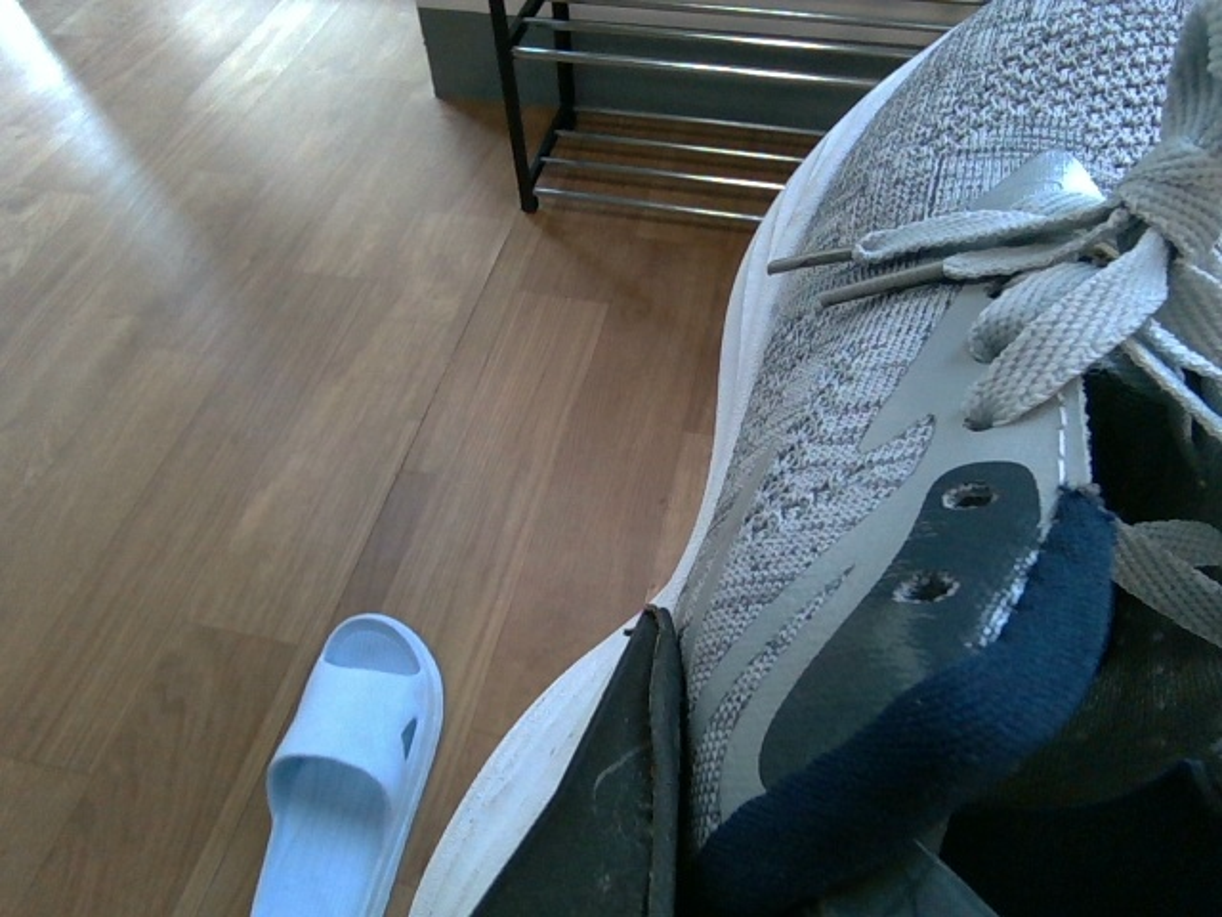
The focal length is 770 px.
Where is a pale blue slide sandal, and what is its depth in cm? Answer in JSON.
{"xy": [354, 765], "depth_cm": 49.0}
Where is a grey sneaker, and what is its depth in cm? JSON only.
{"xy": [898, 440], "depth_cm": 8.5}
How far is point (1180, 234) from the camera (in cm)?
8.3
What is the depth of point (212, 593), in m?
0.60
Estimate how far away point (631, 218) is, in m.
0.84
